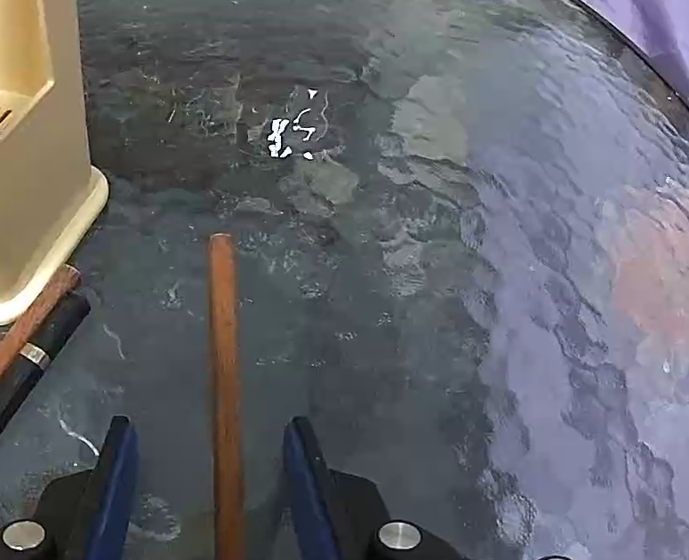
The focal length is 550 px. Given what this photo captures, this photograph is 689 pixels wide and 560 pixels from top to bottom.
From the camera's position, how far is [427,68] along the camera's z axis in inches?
9.63

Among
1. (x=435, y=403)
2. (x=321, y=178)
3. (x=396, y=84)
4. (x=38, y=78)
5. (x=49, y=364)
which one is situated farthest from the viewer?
(x=396, y=84)

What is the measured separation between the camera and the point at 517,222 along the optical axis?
19.7 cm

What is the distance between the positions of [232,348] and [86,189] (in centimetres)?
6.2

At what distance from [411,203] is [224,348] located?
85mm

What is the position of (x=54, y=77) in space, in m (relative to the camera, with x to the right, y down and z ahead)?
(-0.062, -0.046, 0.103)

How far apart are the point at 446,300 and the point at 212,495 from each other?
9.0 cm

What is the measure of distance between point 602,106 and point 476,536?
24.0cm

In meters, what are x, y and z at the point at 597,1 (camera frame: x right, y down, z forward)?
(0.282, -0.281, 0.475)

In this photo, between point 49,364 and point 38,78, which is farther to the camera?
point 49,364

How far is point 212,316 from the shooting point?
0.147 meters

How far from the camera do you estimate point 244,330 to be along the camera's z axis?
147mm

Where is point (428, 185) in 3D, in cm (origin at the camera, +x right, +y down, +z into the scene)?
(3.1, -3.4, 19.6)

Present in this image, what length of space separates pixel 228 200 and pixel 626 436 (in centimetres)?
15.2

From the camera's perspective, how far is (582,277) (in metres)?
0.190

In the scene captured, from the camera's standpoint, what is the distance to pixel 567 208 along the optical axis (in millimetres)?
210

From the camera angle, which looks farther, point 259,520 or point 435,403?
point 435,403

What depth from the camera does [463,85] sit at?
0.244 meters

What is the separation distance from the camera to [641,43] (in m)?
0.466

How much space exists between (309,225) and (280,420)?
2.56 inches

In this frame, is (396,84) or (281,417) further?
(396,84)

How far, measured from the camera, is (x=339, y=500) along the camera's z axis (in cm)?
9.1

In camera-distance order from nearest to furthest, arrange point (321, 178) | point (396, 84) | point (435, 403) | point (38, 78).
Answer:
1. point (38, 78)
2. point (435, 403)
3. point (321, 178)
4. point (396, 84)
